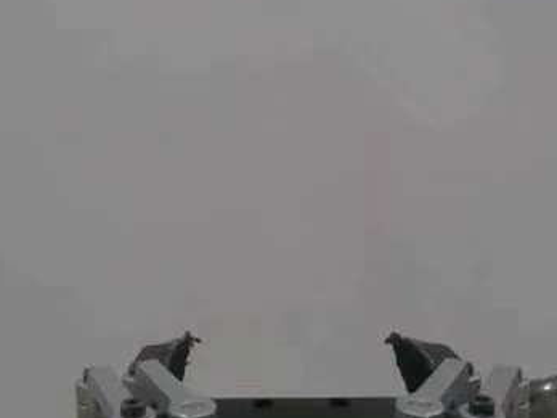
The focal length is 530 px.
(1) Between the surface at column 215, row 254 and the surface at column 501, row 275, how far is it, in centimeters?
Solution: 36 centimeters.
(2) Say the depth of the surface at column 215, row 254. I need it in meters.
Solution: 0.66 meters.
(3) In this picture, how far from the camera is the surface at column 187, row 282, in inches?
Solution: 26 inches.
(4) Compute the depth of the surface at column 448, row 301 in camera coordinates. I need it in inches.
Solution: 26 inches.
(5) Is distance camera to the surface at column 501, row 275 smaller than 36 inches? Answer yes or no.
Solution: Yes.
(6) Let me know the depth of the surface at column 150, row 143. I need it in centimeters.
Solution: 66 centimeters.
